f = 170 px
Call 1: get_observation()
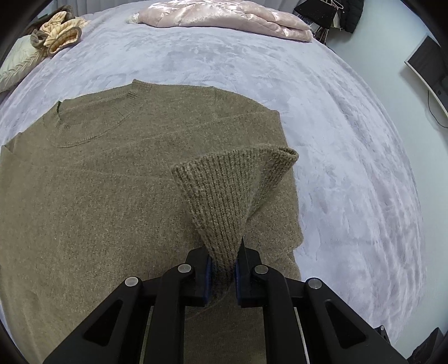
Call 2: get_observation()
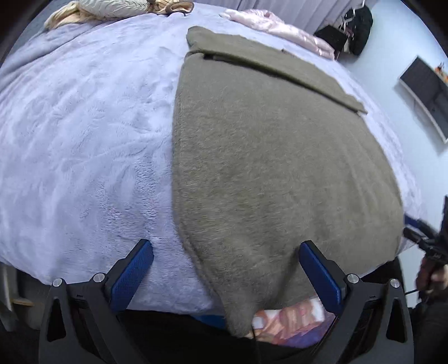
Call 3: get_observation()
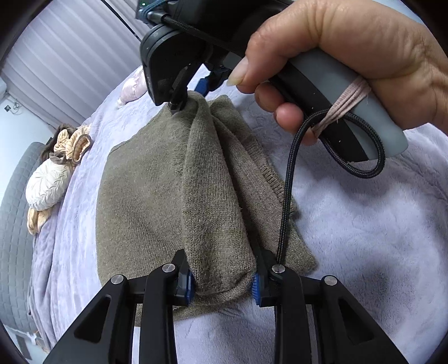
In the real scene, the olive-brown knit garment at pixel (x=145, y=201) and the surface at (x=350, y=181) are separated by 16.6 cm, point to point.
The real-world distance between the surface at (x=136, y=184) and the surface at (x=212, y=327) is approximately 14.5 cm.
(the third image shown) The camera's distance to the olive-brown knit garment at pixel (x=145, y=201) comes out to 13.9 cm.
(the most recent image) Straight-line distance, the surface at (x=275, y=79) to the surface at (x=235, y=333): 16.2 cm.
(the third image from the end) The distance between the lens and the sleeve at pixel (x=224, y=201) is 8.5 cm.
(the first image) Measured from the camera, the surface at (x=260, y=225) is 12.5 cm away.
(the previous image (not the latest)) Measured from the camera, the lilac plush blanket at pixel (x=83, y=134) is 9.8 cm away.
